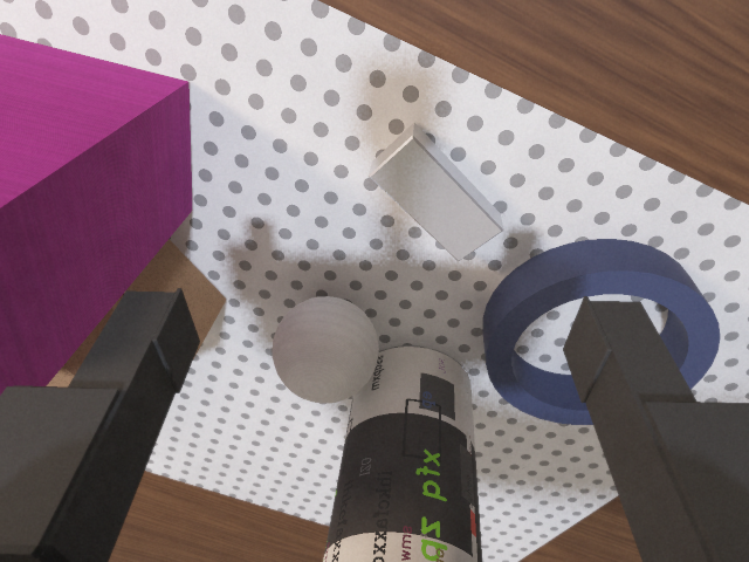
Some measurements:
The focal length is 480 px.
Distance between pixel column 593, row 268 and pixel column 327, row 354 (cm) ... 11.7
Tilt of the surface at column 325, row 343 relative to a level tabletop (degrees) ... 51
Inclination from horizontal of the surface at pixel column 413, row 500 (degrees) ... 90
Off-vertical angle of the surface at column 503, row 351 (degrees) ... 90
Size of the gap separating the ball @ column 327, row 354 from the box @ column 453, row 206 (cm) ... 5.1
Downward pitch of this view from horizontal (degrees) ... 52
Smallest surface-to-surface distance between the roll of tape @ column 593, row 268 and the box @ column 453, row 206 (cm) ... 2.8
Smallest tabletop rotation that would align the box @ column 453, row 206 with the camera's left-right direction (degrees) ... 44
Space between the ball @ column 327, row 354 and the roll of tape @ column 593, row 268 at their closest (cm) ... 5.1
